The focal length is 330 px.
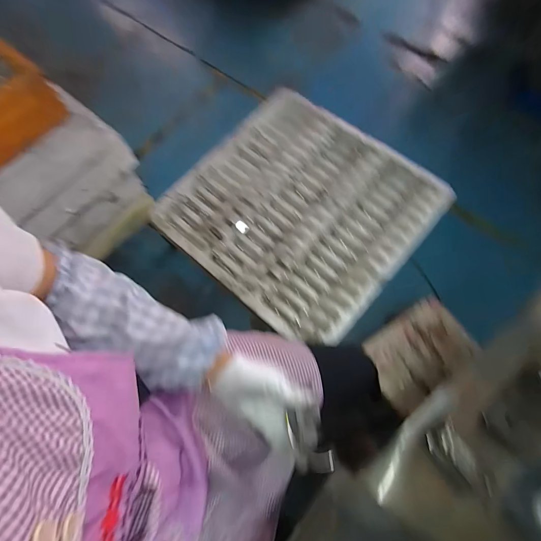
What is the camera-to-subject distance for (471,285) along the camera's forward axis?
1.29 m

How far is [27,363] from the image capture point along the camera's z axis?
8.87 inches

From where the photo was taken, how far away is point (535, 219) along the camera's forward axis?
1194mm

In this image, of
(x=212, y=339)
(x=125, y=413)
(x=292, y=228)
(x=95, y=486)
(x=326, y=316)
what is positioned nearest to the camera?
(x=95, y=486)

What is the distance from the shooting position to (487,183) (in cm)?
124.5

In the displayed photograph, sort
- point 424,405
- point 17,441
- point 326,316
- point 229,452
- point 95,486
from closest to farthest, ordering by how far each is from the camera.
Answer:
point 17,441
point 95,486
point 424,405
point 229,452
point 326,316

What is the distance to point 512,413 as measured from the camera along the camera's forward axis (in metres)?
0.41

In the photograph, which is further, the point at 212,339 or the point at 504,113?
the point at 504,113

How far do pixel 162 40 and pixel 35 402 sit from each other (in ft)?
7.99

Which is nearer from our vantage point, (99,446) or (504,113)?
(99,446)

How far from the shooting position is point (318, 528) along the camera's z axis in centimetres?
40.4

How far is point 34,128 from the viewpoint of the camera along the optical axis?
520 mm

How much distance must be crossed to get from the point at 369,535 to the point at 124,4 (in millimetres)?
2965

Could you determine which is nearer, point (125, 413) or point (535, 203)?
point (125, 413)

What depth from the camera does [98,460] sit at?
25.8 cm

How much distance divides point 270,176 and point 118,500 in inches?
29.36

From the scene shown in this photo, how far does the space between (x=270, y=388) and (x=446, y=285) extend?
118.3 cm

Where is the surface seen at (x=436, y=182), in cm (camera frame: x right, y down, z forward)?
(40.5, -21.5, 79.6)

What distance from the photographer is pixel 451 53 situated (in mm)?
2166

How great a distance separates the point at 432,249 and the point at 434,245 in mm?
17

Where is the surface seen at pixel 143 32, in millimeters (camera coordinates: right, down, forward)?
(-817, -1531, 2094)

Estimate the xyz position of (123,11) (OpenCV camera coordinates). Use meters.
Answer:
(-0.989, -1.740, 2.184)

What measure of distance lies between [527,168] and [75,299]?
4.737ft
